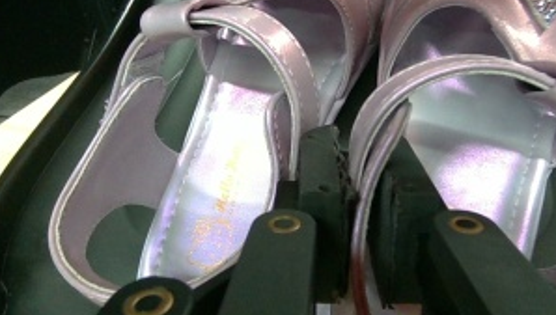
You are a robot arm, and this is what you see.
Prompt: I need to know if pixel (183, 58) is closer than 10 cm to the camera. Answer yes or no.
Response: no

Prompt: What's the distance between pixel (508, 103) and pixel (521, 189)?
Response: 2.3 cm

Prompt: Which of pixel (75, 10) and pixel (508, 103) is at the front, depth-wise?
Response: pixel (508, 103)

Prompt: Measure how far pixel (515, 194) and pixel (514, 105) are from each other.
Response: 2.3 cm

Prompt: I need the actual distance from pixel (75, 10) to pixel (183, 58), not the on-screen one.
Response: 119.3 cm

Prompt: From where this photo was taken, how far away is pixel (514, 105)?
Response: 9.8 cm

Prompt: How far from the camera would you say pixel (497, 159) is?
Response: 10.3 cm

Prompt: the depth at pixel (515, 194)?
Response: 10.1 cm

